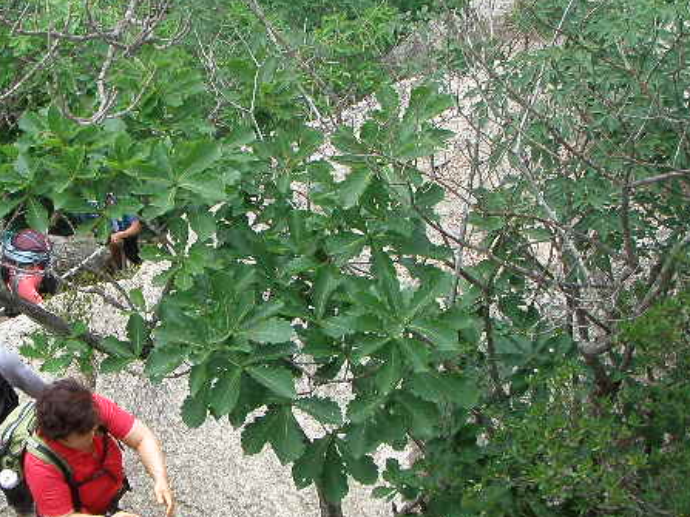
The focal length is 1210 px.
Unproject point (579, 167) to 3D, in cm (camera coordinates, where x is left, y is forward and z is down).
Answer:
(-81, 428, -32)

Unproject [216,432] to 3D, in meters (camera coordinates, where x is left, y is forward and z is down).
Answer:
(0.68, 6.41, 0.92)

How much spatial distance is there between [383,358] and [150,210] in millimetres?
713

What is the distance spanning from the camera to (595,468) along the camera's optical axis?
11.0 feet

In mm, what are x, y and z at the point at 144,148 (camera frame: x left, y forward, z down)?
(539, 3226, -294)

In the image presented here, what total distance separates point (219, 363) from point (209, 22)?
3.93 meters

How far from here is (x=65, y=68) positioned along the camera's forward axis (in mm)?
5337

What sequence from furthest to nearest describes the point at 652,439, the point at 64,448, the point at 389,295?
the point at 64,448 → the point at 652,439 → the point at 389,295

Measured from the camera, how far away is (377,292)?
3118mm

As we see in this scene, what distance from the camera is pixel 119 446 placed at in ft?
16.0

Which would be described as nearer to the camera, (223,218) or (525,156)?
(223,218)

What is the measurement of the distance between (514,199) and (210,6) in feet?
11.4

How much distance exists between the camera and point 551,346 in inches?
159

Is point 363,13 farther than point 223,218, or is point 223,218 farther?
point 363,13

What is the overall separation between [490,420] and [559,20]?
1473 millimetres

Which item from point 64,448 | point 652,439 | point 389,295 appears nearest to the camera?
point 389,295

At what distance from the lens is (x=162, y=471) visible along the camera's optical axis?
4.59 metres

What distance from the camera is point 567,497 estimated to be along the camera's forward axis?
3.44 metres

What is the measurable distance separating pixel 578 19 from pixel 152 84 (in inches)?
60.2

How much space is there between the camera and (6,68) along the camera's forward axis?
7.46 m

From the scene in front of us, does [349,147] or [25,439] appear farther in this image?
[25,439]

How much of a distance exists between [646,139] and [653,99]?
223 mm

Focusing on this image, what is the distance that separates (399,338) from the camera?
303 centimetres
